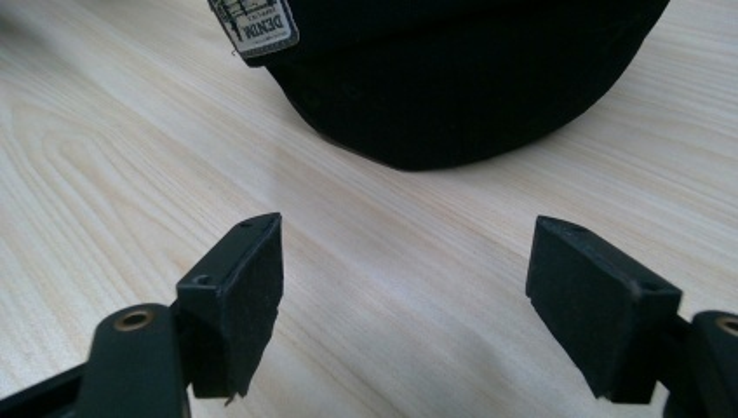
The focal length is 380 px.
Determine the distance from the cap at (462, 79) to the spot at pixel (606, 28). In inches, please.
about 2.0 inches

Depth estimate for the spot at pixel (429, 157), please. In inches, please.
about 6.2 inches

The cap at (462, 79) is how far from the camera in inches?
about 5.2 inches

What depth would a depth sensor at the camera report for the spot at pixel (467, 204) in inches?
about 6.0 inches

